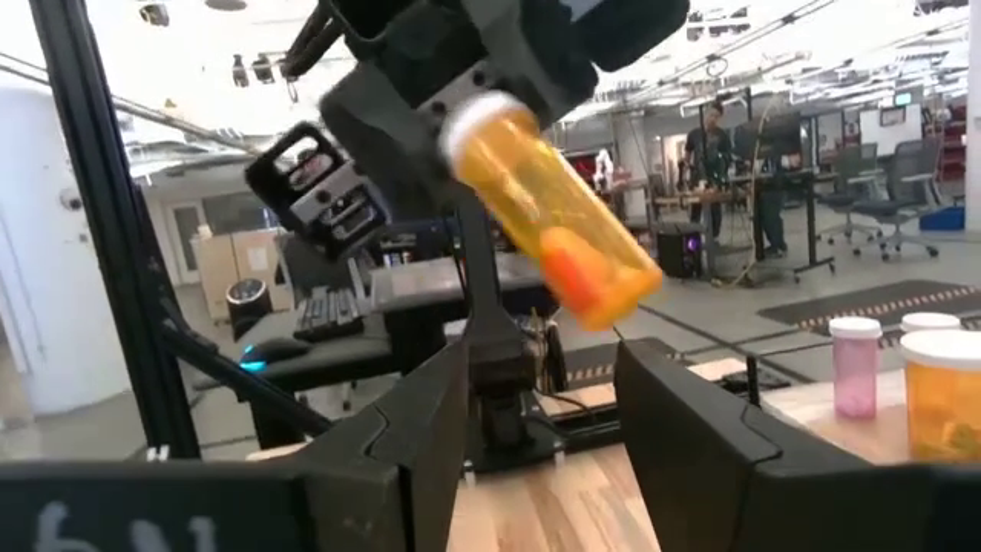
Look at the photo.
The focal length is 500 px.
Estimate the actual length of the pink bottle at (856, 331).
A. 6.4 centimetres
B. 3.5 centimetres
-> A
